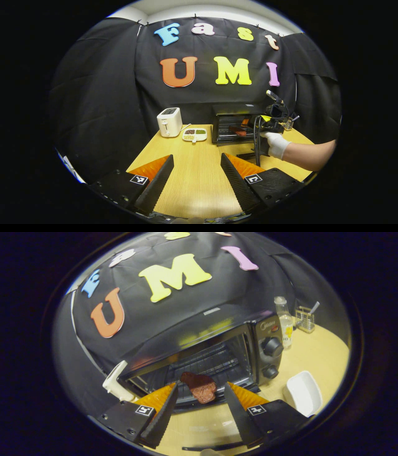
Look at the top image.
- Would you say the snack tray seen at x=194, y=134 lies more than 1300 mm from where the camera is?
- nope
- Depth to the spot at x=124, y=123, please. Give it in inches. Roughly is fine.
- Around 24 in.
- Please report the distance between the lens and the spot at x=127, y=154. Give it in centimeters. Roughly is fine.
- 60 cm, roughly.
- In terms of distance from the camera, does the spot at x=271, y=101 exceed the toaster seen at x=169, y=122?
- yep
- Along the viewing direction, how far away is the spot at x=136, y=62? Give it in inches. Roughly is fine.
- Roughly 24 in from the viewpoint.
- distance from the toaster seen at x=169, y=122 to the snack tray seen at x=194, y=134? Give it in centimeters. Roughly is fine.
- The distance is about 17 cm.
